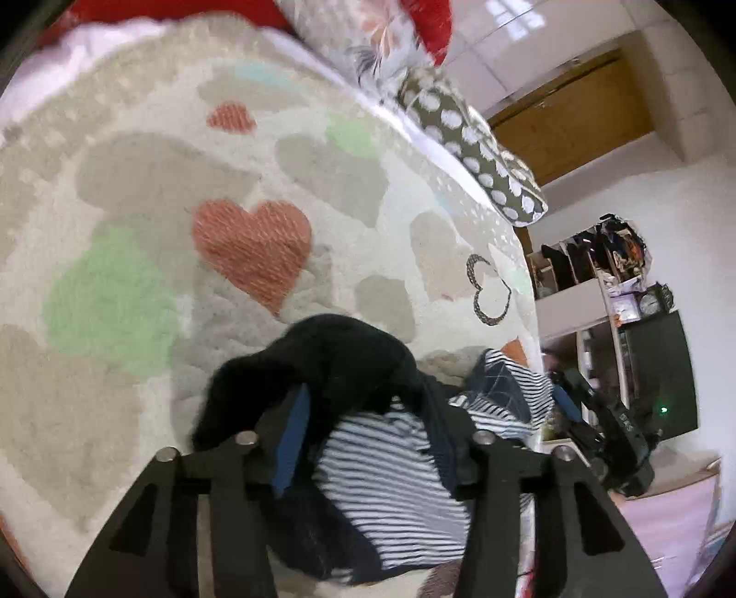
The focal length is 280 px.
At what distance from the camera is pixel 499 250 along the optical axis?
0.466 m

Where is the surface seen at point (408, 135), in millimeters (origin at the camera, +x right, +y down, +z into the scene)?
(72, -293, 409)

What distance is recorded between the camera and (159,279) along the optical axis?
0.449ft

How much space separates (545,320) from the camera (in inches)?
58.29

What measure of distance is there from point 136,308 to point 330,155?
0.223 m

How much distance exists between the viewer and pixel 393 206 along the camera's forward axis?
0.295 metres

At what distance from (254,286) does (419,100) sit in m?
0.454

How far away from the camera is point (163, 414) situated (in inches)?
4.62

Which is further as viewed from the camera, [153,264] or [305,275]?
[305,275]

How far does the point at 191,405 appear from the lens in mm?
130

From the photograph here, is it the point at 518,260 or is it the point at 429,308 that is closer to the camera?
the point at 429,308

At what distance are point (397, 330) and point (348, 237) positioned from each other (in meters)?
0.092

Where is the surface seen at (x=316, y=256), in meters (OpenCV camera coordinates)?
(-0.038, -0.041, 0.215)

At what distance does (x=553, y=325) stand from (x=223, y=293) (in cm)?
175.3

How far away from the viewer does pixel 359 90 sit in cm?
36.1

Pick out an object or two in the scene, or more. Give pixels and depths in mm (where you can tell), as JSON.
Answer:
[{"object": "pants", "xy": [391, 479]}, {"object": "black box", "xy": [658, 368]}, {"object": "heart-patterned bedspread", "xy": [138, 207], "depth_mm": 133}]

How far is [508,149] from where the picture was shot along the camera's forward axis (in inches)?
85.93

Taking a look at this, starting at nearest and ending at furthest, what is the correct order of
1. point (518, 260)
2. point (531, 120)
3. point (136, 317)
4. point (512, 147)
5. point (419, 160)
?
1. point (136, 317)
2. point (419, 160)
3. point (518, 260)
4. point (531, 120)
5. point (512, 147)
